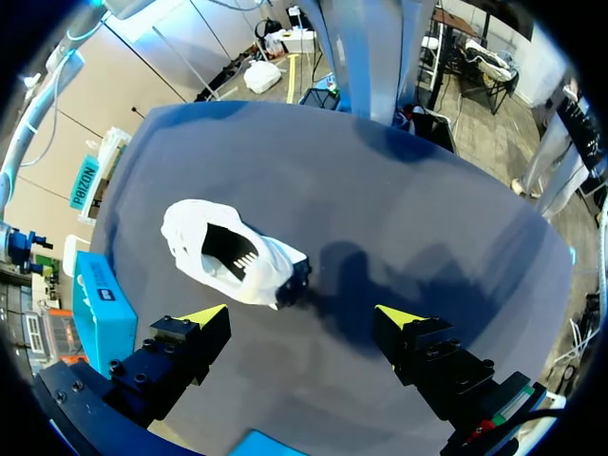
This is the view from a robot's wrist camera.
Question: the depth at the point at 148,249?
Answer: 15.7 inches

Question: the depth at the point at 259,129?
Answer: 14.9 inches

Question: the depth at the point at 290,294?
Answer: 9.7 inches

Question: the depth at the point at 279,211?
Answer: 12.8 inches

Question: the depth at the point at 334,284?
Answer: 11.0 inches

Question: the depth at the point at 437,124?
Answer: 26.7 inches

